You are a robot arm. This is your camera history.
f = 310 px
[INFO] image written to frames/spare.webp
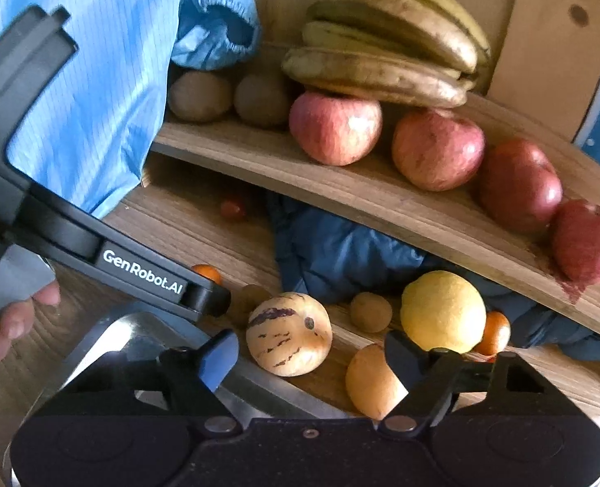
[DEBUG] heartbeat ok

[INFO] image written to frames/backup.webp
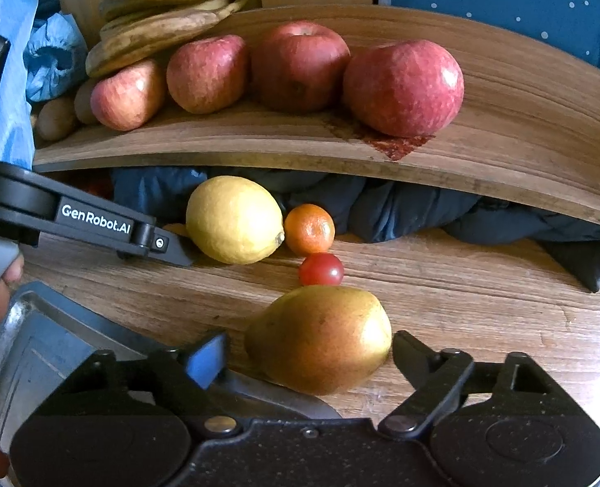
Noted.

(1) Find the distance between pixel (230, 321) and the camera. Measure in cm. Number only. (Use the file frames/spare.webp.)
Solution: 20.1
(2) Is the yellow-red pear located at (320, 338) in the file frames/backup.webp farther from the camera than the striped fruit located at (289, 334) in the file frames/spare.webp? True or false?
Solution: False.
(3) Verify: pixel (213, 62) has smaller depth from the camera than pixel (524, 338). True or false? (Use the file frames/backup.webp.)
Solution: False.
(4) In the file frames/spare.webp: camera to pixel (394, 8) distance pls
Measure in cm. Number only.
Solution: 14.2
